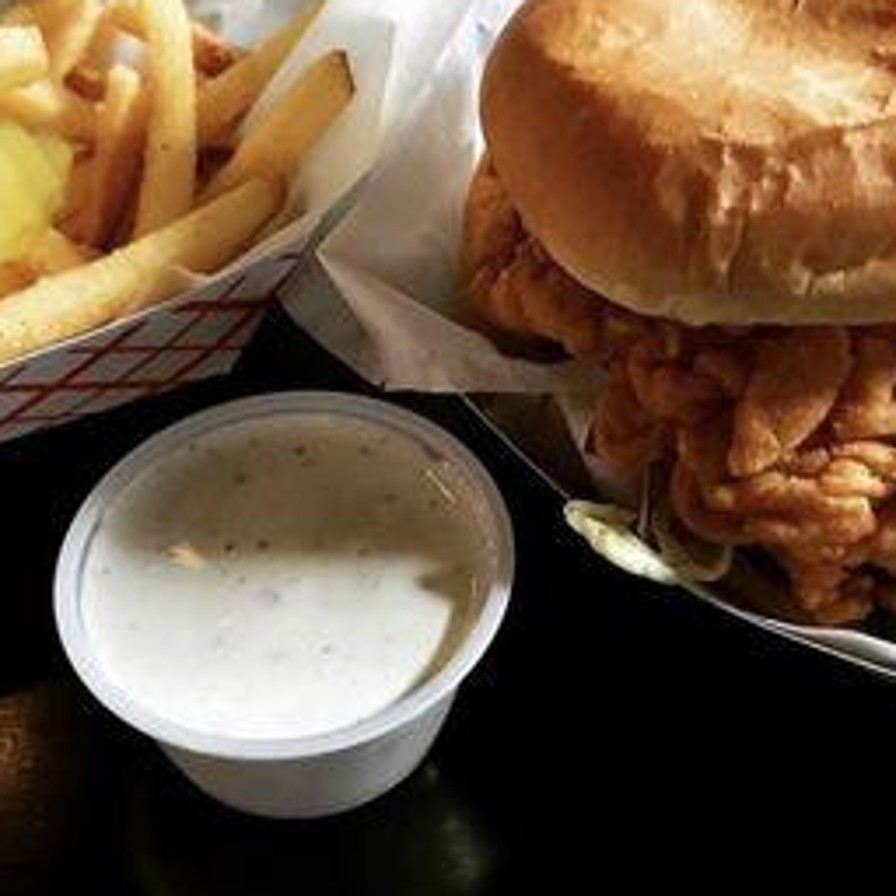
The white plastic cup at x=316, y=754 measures 6.1 centimeters across.
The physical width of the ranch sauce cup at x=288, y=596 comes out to 6.8 centimeters.
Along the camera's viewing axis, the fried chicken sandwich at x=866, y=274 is 34.9 centimeters out.
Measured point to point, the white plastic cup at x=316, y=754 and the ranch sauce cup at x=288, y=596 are 2.9 centimeters apart.
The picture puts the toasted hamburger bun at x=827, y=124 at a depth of 35.4 centimeters.
